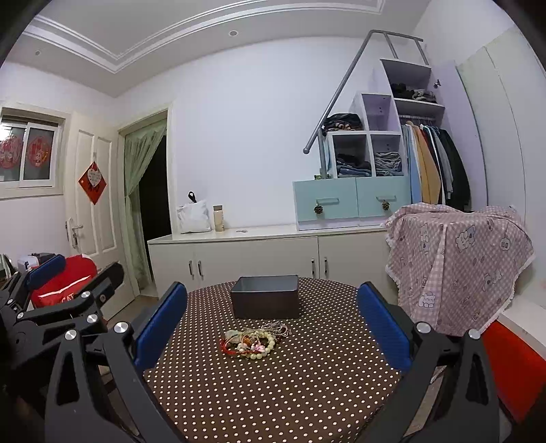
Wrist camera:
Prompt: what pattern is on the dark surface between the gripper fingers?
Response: small light polka dots

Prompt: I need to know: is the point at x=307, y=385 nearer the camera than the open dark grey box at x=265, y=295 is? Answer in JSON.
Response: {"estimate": true}

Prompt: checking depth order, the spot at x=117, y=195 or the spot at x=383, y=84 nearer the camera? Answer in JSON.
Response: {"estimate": "spot at x=383, y=84"}

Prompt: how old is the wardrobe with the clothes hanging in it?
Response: can't tell from a photo

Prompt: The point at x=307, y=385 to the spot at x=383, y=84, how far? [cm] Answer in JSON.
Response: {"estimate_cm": 164.0}

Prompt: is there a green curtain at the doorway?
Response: yes, a pale green one

